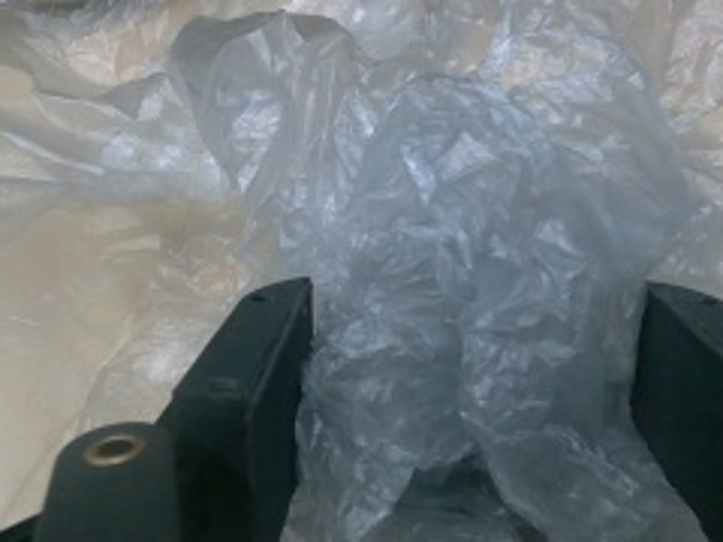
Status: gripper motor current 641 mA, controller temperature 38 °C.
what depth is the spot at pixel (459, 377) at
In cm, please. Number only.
9.3
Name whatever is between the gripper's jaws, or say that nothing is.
Crumpled clear plastic film
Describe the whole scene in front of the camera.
Two dark gripper jaws reach in from the bottom of the view, with a bunched-up mass of translucent, crinkled plastic between them. More clear plastic is spread across the background, over a pale beige or yellowish surface. The image is somewhat blurry.
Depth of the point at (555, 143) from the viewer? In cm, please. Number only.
11.8
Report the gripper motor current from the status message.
641 mA
